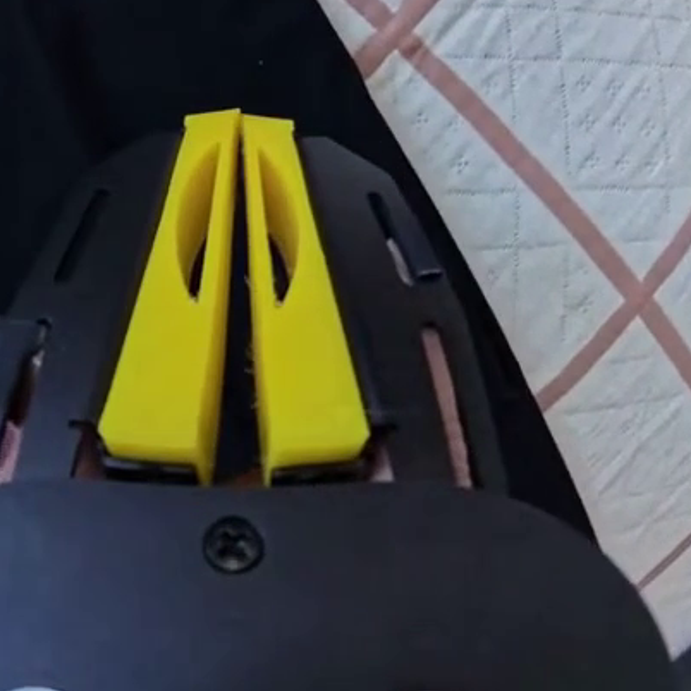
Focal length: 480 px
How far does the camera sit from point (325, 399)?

7.4 centimetres

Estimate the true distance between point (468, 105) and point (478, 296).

9.7 centimetres

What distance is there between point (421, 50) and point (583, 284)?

15.1 centimetres

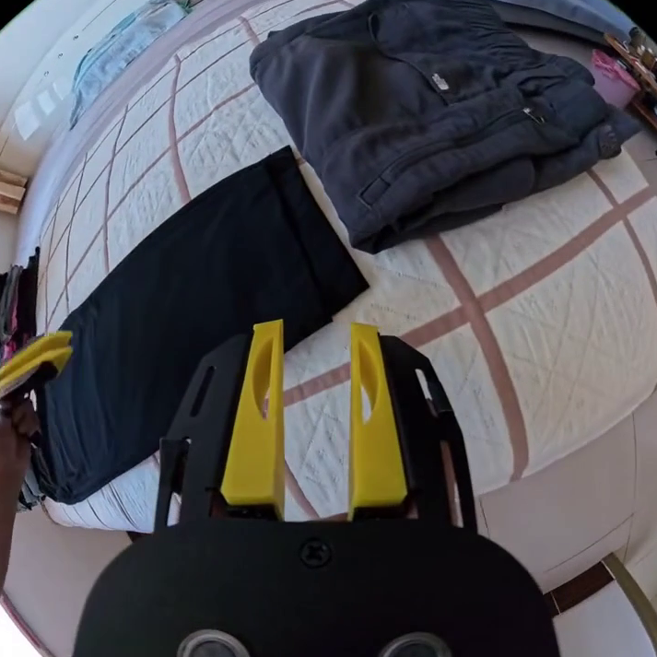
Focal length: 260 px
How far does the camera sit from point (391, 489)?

5.7 centimetres

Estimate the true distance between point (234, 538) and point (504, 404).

19.8 centimetres

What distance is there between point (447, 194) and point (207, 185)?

26.5 centimetres

